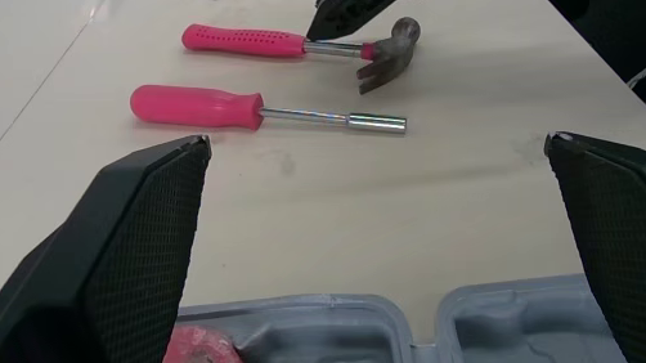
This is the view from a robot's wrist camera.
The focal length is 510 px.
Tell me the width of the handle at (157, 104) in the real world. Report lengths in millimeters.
It measures about 22 mm.

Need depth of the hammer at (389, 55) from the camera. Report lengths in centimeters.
It's roughly 32.7 cm from the lens.

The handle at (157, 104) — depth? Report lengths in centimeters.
The camera is 31.7 cm from the handle at (157, 104).

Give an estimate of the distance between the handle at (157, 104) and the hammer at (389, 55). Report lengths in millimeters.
Estimated: 150 mm.

